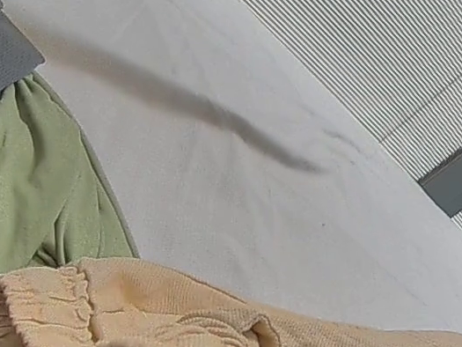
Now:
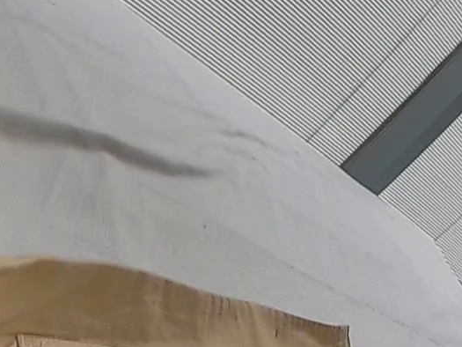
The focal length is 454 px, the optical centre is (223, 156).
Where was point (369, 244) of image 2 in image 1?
[450, 266]
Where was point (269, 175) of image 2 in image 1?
[367, 182]
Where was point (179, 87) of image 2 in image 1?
[283, 80]
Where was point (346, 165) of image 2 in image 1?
[422, 184]
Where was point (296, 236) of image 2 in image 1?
[394, 248]
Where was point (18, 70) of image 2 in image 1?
[148, 34]
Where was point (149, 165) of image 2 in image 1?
[270, 153]
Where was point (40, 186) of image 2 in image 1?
[180, 158]
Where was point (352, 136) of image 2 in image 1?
[433, 154]
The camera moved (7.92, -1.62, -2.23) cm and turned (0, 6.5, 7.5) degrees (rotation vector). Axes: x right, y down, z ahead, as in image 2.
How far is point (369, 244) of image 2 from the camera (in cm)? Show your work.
Same point in image 1: (450, 266)
Lens distortion: too large to triangulate
Estimated depth ≈ 91.6 cm
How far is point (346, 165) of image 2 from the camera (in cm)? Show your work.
Same point in image 1: (422, 184)
Lens distortion: too large to triangulate
Estimated depth ≈ 150.5 cm
